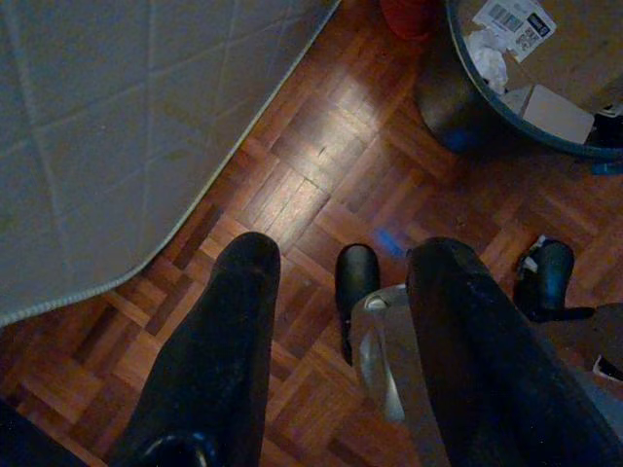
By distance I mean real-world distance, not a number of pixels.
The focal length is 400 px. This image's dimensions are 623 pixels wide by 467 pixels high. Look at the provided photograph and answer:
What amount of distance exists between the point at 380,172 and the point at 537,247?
11.24 inches

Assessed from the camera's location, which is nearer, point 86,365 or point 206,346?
point 206,346

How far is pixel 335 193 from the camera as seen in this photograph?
0.651 metres

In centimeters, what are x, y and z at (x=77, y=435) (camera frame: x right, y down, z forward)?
(-40.5, 33.8, 66.4)

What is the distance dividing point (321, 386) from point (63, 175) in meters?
0.499

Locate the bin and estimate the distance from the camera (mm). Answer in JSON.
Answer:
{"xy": [526, 127], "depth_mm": 389}

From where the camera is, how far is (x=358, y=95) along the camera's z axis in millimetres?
642

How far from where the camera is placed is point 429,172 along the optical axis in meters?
0.648

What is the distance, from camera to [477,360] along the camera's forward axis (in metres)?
0.064

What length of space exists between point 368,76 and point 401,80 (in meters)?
0.054

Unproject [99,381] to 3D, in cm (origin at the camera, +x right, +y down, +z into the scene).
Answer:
(-36.2, 24.4, 65.5)

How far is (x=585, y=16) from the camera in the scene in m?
0.436

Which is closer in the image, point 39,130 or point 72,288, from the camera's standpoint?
point 39,130

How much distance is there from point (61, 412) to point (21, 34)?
0.662m

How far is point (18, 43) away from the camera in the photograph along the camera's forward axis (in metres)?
0.217

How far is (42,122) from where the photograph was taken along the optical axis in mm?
268

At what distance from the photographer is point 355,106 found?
2.112 feet
